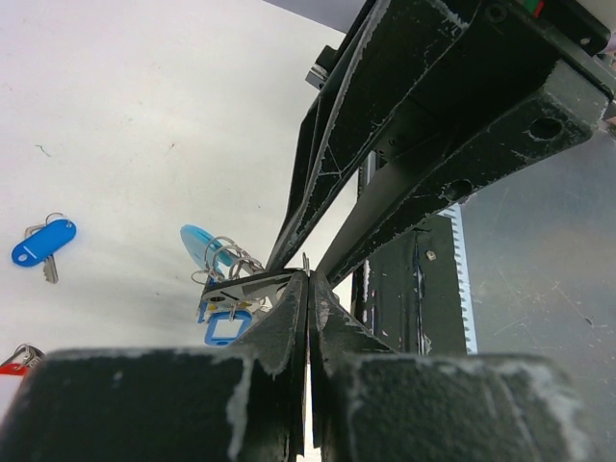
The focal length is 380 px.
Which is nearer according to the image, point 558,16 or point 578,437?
point 578,437

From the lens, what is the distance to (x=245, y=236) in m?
0.36

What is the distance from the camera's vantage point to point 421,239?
42.4cm

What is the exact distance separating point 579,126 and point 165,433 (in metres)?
0.11

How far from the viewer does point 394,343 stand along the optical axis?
35.4 cm

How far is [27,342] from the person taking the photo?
0.858 ft

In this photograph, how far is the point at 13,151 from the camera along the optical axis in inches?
12.72

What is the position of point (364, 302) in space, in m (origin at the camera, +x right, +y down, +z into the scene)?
(0.049, 0.071, 0.366)

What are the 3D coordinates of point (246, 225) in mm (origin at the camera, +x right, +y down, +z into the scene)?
(-65, -4, 364)

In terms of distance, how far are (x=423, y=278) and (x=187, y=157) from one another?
27.5 centimetres

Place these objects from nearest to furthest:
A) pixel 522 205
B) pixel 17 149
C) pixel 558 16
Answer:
pixel 558 16 < pixel 17 149 < pixel 522 205

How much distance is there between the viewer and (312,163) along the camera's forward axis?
0.552 ft

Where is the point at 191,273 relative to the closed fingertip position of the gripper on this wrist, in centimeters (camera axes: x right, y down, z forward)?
(-10.4, 1.8, 17.4)

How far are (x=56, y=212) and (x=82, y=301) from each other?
0.08 meters

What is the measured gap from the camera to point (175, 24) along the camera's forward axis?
468 millimetres

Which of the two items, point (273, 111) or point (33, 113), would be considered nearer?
point (33, 113)

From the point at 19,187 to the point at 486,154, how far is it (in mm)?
358

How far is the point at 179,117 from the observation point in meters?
0.40

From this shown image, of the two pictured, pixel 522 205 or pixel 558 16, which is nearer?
pixel 558 16

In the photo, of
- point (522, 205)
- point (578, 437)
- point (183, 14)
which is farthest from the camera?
point (522, 205)

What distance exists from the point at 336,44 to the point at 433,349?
45.2 centimetres

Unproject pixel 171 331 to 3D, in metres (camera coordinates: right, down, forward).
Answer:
(-0.113, 0.080, 0.296)

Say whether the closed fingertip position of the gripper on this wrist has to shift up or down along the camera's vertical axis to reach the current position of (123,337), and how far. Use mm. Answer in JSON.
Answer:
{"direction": "down", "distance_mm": 62}

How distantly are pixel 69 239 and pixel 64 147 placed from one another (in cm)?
9.7

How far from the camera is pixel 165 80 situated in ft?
1.37

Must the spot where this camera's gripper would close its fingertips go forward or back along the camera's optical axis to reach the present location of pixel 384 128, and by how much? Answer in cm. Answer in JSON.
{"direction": "back", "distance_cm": 2.4}

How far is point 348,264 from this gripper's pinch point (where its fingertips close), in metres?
0.02
